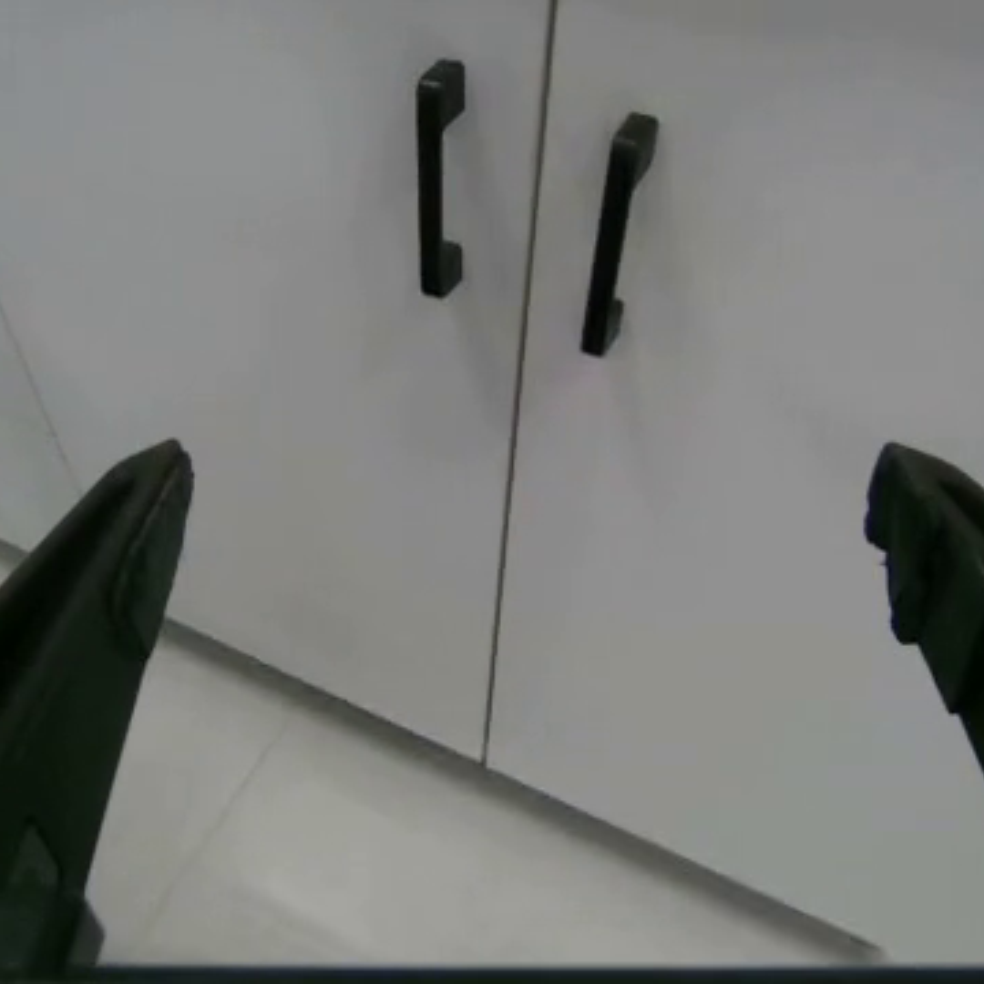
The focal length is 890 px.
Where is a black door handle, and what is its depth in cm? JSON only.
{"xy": [632, 140], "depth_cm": 31.3}
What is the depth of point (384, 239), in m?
0.42
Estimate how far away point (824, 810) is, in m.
0.56
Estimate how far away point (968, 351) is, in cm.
32.0
